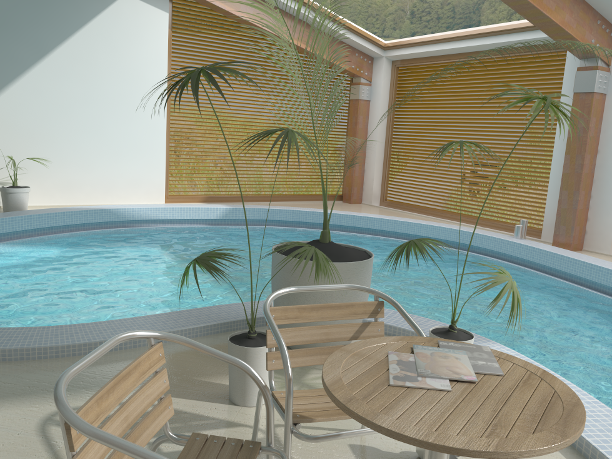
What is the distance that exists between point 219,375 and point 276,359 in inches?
39.6

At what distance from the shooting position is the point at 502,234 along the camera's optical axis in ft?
27.8

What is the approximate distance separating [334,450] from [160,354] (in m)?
1.07

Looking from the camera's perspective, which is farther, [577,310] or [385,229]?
[385,229]

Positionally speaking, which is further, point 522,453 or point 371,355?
point 371,355

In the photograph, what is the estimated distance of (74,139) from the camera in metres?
8.90

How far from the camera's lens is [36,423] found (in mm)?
2525

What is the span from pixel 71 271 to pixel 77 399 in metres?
3.66

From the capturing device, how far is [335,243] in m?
3.53

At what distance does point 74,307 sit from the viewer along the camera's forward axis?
4901 mm

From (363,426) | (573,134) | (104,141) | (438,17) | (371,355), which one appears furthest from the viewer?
(438,17)

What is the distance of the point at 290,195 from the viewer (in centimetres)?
1162

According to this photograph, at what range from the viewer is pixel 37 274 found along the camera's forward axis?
19.3 ft

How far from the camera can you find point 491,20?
15289 millimetres

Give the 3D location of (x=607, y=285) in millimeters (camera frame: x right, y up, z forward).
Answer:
(3517, -653, 6489)

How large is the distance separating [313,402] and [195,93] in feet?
4.48

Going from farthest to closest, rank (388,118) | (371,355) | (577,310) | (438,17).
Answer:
(438,17) > (388,118) > (577,310) > (371,355)

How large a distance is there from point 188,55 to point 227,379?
8353 millimetres

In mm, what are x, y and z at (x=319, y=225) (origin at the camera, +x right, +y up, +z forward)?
(235, 72, 9927)

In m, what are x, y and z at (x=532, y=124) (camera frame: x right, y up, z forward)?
(3.71, 1.73, 9.12)

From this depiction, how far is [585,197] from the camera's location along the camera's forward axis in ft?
25.6

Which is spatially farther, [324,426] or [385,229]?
[385,229]

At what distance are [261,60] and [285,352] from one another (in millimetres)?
9809
